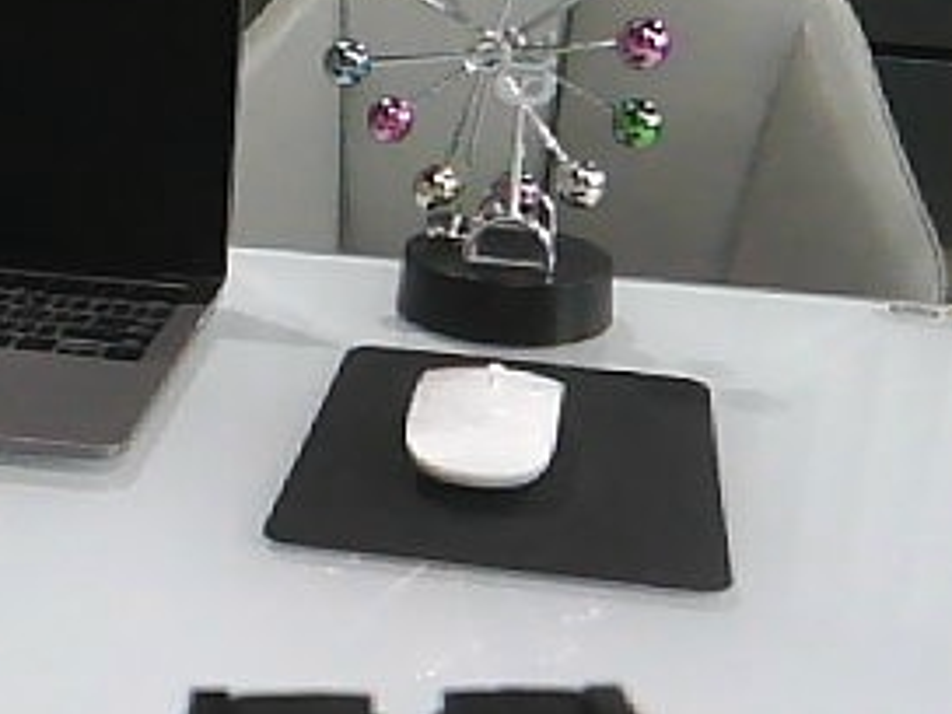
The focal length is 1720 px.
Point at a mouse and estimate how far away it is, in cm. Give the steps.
Pixel: (477, 421)
Edges: (407, 427), (558, 427)
Apparent span = 558 - 407 = 151 px
Real span ≈ 5.7 cm
Depth = focal length · real span / apparent span = 1720 · 5.7 / 151 = 64.9 cm
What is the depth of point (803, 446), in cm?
71.7
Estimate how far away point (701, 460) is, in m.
0.691
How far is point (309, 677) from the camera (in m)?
0.521
